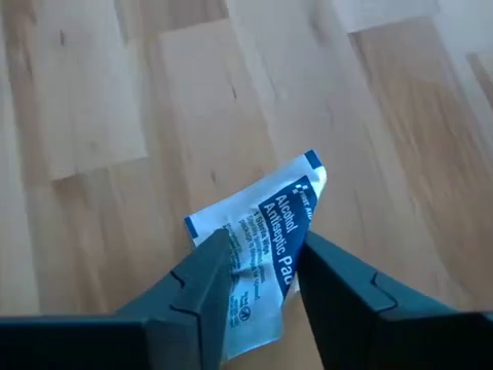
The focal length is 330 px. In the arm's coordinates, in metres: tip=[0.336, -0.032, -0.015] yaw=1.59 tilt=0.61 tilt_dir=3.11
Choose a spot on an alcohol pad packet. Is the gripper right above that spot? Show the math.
Alcohol pad packet: pixel (259, 238)
Spot straight below the gripper: (267, 242)
Gap right in the picture ≈ -0.004 m
Gap up in the picture ≈ -0.001 m
Picture right, in the arm's axes = (cos(yaw), sin(yaw)) = (cos(1.59), sin(1.59)) = (-0.019, 1.000)
Picture up, in the arm's axes = (-sin(yaw), cos(yaw)) = (-1.000, -0.019)
Move = gap right × picture right + gap up × picture up = -0.004 × (-0.019, 1.000) + (-0.001) × (-1.000, -0.019) = (0.001, -0.004) m
Goal = tip + move = (0.336, -0.032) + (0.001, -0.004) = (0.337, -0.036) m
Distance to move = √(0.001² + (-0.004)²) = 0.004 m
Lined up (within 0.02 m)? 0.004 < 0.02, so yes
